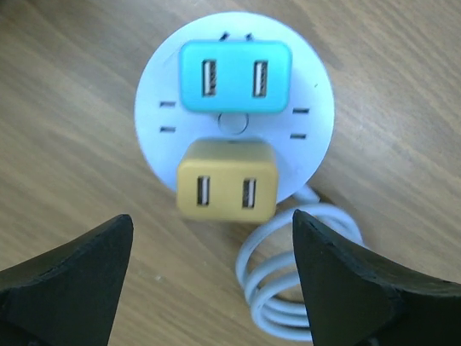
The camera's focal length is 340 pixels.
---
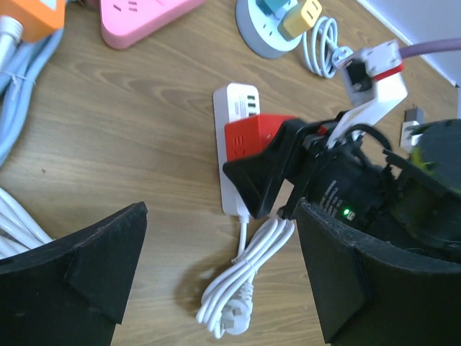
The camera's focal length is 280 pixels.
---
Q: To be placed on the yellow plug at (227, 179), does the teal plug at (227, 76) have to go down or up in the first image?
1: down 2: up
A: 1
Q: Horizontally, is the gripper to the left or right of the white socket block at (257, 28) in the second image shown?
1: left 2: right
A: 1
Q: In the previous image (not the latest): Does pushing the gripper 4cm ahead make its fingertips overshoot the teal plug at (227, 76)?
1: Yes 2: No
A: 1
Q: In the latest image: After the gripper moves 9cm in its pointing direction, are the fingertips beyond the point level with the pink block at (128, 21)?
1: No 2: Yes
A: 1
